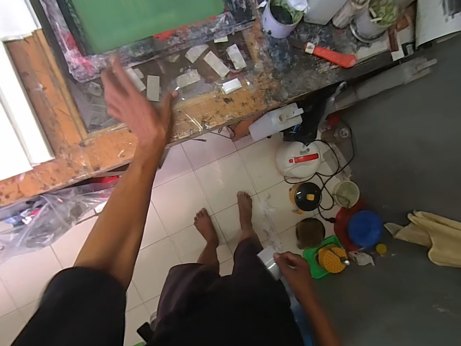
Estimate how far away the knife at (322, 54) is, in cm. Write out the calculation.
Edge pixels: (289, 42), (356, 62)
Physical size parallel to the image plane ~ 17.4 cm
Apparent size = sqrt((356 - 289)**2 + (62 - 42)**2) = 70 px
Focal length ~ 210 px
Distance = focal length * physical size / apparent size = 210 * 17.4 / 70 = 52.2 cm
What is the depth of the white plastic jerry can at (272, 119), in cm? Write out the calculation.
Edge pixels: (249, 132), (303, 110)
Physical size parallel to the image plane ~ 17.8 cm
Apparent size = sqrt((303 - 249)**2 + (132 - 110)**2) = 58 px
Distance = focal length * physical size / apparent size = 210 * 17.8 / 58 = 64.4 cm
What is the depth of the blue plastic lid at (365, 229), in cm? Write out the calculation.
Edge pixels: (365, 210), (365, 248)
Physical size parallel to the image plane ~ 25.0 cm
Apparent size = 248 - 210 = 38 px
Distance = focal length * physical size / apparent size = 210 * 25.0 / 38 = 138.2 cm
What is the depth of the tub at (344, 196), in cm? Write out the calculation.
Edge pixels: (331, 194), (359, 194)
Physical size parallel to the image plane ~ 18.4 cm
Apparent size = 359 - 331 = 28 px
Distance = focal length * physical size / apparent size = 210 * 18.4 / 28 = 138.0 cm
